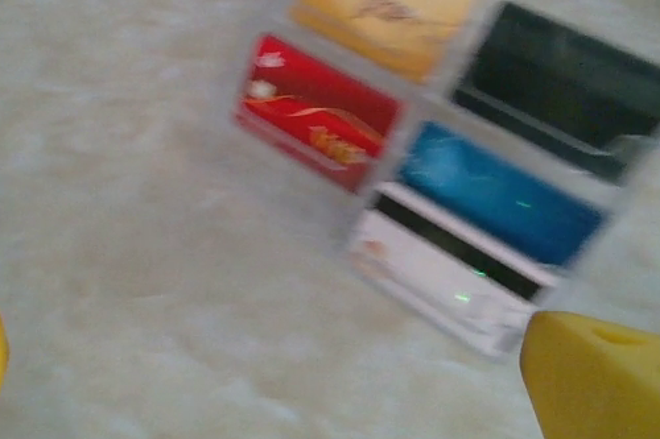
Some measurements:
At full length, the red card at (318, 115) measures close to 0.082 meters.
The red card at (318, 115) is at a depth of 0.268 meters.
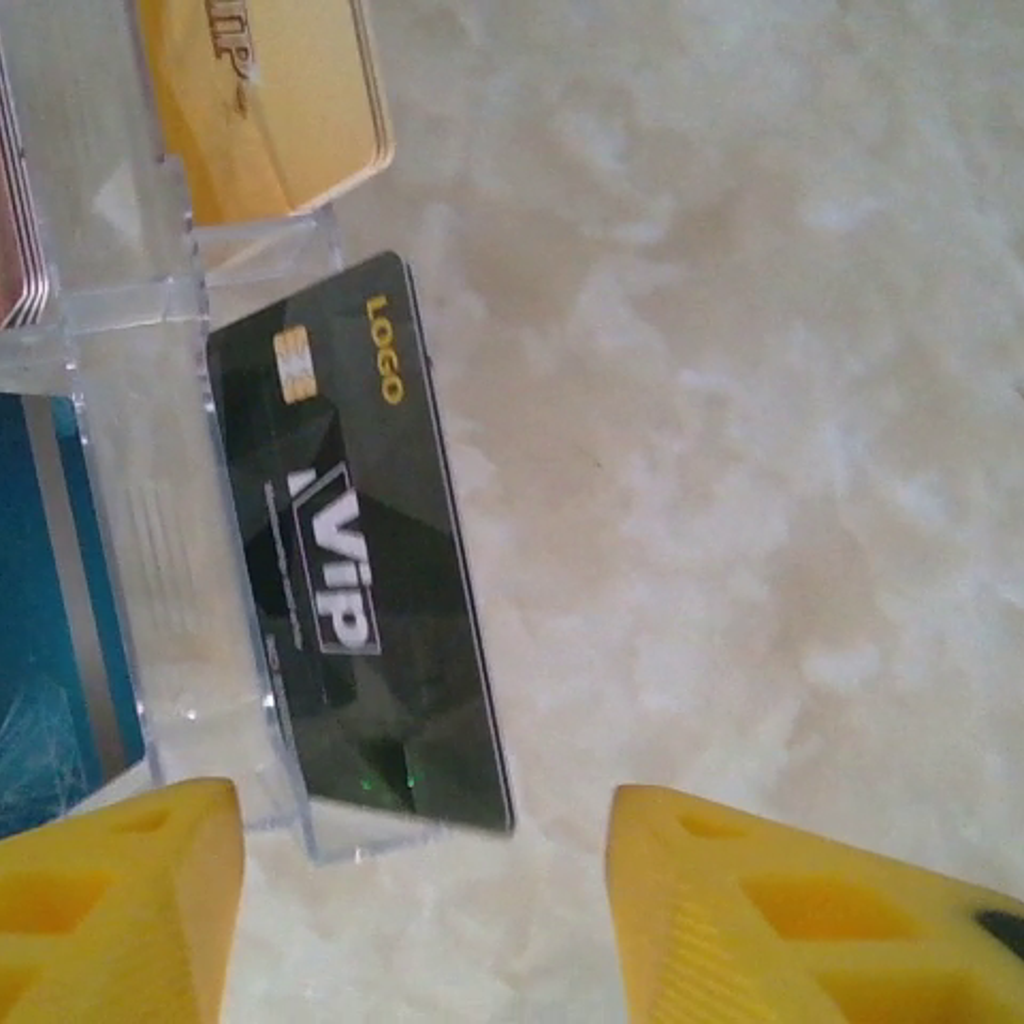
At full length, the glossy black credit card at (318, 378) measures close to 0.083 meters.
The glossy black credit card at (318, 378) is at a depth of 0.132 meters.
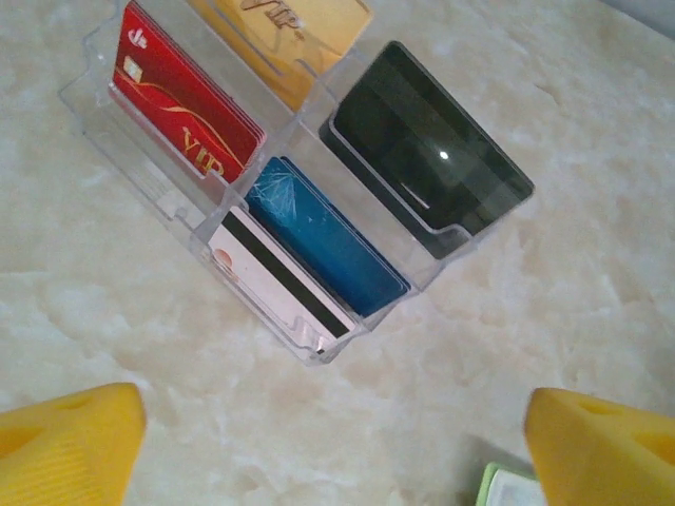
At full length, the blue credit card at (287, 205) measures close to 0.087 meters.
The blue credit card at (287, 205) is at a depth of 0.199 meters.
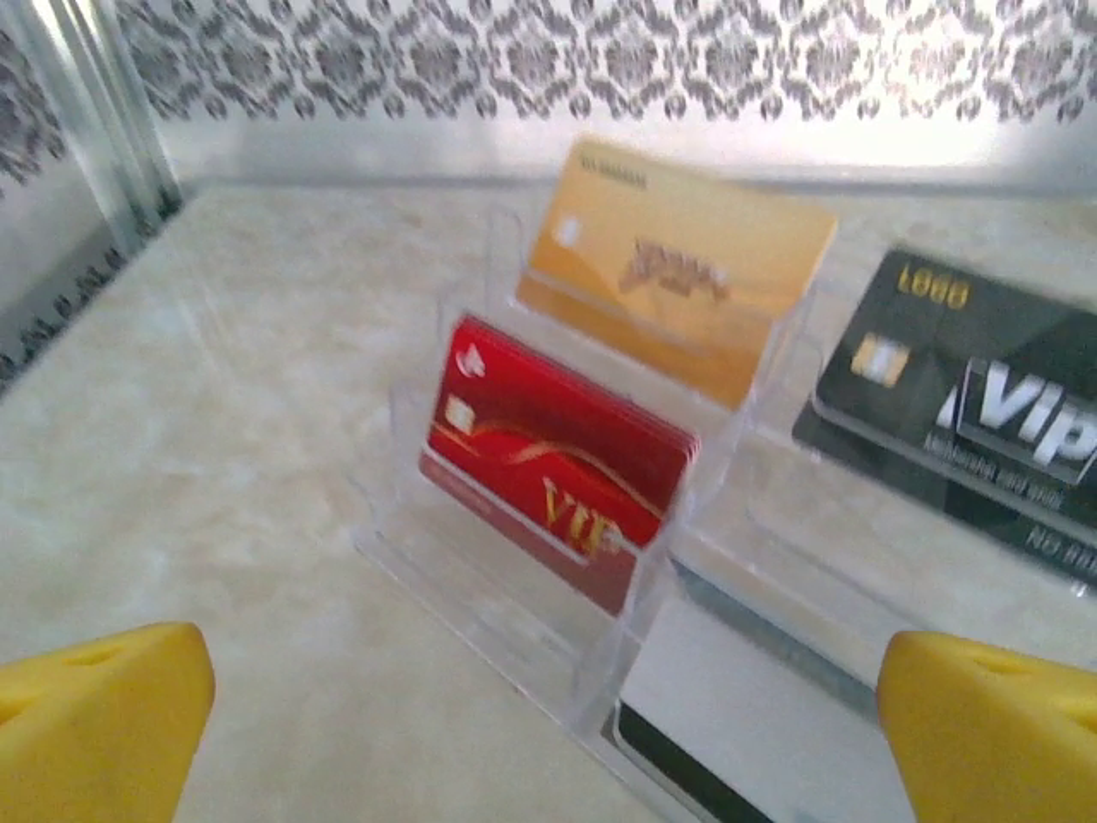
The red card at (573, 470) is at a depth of 0.188 meters.
